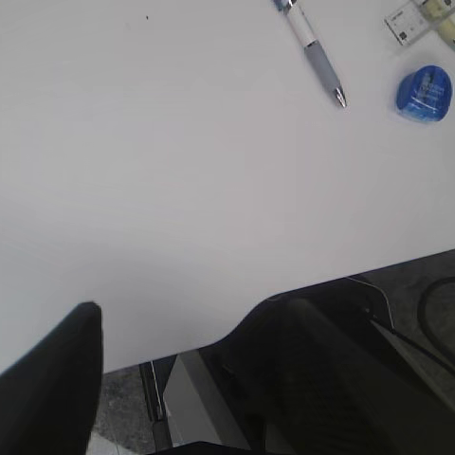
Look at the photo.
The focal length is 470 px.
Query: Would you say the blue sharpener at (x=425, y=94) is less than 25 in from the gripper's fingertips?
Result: Yes.
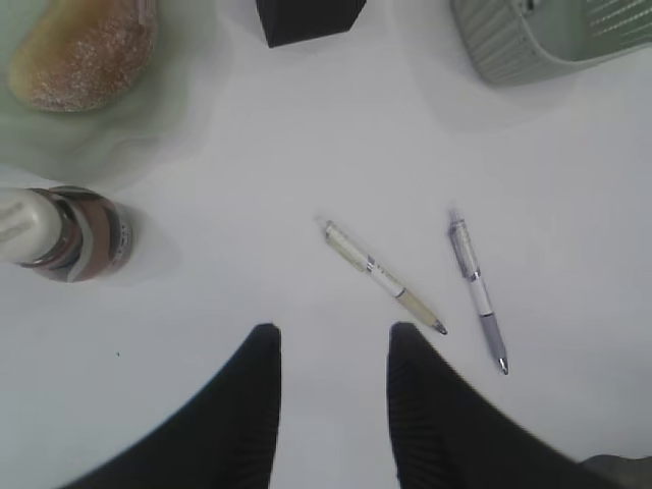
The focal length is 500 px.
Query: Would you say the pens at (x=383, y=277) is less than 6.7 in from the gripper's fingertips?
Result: No.
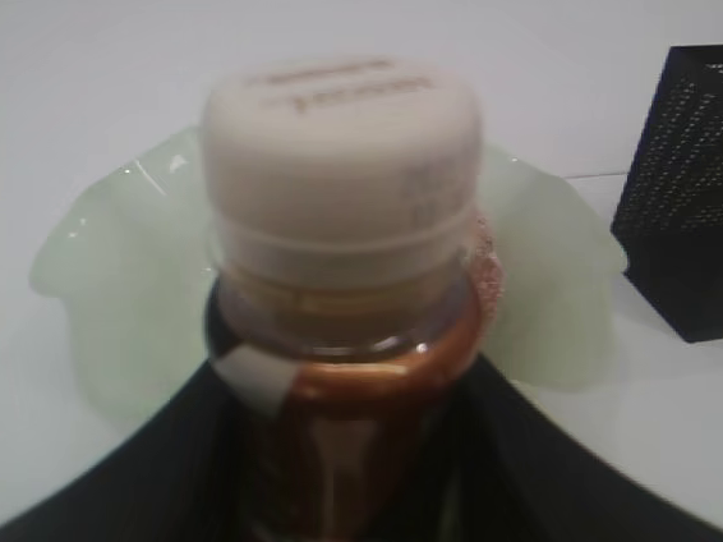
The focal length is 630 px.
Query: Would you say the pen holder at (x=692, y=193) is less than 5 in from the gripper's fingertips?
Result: No.
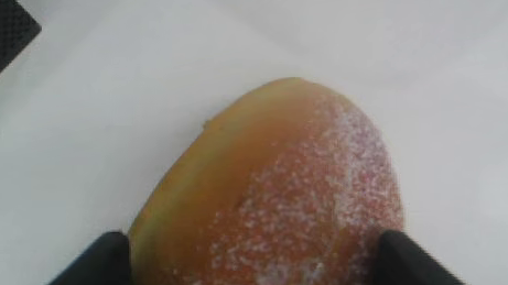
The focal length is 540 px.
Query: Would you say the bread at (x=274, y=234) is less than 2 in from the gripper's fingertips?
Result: Yes.
